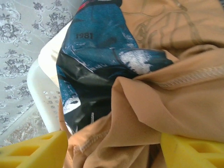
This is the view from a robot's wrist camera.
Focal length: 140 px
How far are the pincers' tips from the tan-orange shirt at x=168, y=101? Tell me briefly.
The tan-orange shirt at x=168, y=101 lies roughly 1.7 in from the fingertips.
